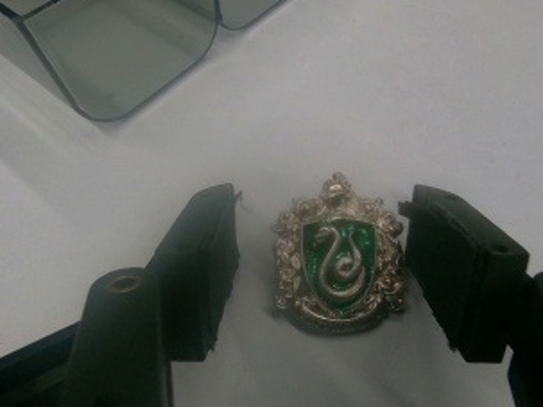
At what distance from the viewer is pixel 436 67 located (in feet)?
0.476

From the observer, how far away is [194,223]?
0.080 metres

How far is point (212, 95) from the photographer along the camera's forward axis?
0.140m

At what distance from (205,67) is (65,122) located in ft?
0.171

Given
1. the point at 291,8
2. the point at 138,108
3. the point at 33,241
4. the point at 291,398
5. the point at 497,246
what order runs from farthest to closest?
the point at 291,8 → the point at 138,108 → the point at 33,241 → the point at 291,398 → the point at 497,246

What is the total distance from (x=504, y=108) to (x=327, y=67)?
0.216ft

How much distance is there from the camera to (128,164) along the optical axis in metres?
0.126

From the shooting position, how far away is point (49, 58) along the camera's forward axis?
102 mm

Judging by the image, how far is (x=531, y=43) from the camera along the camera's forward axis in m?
0.151

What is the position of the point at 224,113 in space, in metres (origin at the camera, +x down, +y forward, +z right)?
(-0.031, 0.135, -0.016)

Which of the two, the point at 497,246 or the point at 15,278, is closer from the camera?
the point at 497,246

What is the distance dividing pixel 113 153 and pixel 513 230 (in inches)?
4.96

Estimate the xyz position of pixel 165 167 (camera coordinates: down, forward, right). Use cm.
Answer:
(-1.1, 12.5, -3.3)

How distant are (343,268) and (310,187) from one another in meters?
0.032

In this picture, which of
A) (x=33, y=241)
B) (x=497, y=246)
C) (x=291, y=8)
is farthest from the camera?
(x=291, y=8)

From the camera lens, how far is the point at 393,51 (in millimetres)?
150

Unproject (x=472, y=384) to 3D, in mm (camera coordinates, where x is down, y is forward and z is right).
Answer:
(44, 91, 49)

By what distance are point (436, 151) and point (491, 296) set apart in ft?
0.234

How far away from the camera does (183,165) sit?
0.410 ft

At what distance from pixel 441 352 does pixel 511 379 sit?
0.032m

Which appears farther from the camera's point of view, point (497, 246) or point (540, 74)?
point (540, 74)

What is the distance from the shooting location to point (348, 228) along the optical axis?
0.087 meters
